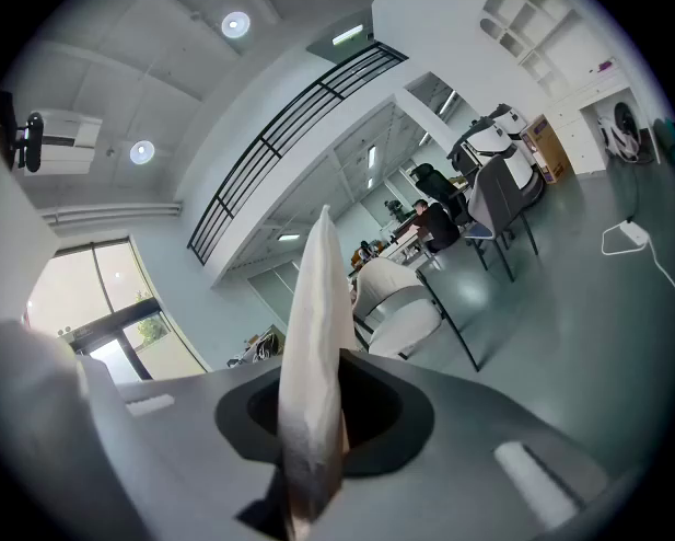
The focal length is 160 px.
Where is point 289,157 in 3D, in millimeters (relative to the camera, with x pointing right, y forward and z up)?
(-771, 2309, 1842)

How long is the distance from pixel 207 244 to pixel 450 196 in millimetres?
4614

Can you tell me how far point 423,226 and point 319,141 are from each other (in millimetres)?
2055

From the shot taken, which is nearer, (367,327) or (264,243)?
(367,327)

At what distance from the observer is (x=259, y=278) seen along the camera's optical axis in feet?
16.616

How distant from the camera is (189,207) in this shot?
305.8 centimetres

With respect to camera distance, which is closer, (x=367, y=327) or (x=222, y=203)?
(x=367, y=327)

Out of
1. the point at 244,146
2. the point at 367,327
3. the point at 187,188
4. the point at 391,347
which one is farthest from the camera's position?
the point at 187,188

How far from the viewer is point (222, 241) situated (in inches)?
115.21

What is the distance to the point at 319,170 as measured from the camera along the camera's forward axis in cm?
315.8

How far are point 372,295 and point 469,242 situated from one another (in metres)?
1.631

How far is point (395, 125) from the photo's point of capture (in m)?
3.206

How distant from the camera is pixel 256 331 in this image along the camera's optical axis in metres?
3.775

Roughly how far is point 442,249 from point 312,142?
262.6 centimetres

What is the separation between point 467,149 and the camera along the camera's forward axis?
4.402ft

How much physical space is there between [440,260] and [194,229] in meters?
5.150

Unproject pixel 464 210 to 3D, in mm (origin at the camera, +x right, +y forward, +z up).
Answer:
(1242, 1343, 579)

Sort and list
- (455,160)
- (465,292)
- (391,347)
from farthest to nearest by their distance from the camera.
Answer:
(455,160) → (465,292) → (391,347)

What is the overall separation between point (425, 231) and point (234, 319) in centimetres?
437.5

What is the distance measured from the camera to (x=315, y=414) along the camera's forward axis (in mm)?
66

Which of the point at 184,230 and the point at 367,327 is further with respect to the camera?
the point at 184,230

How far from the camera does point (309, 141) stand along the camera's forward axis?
2203 mm

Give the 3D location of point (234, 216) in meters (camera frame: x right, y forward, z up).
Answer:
(-2.095, 2.949, 1.110)
